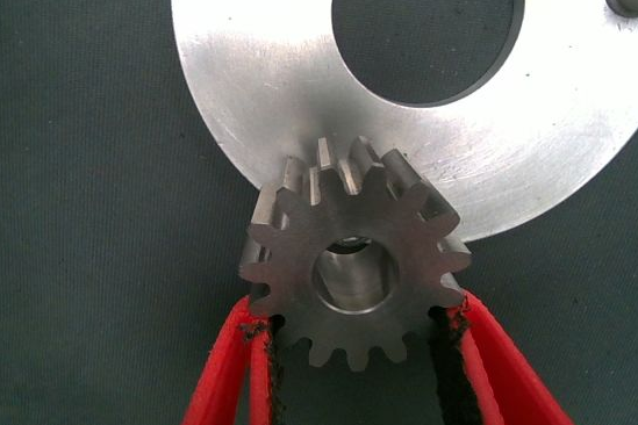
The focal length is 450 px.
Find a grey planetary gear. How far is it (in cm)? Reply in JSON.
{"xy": [351, 257], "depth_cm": 9.8}
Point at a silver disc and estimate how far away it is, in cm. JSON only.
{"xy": [576, 78], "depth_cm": 11.9}
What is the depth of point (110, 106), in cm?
13.1
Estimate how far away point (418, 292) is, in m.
0.081
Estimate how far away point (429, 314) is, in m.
0.084
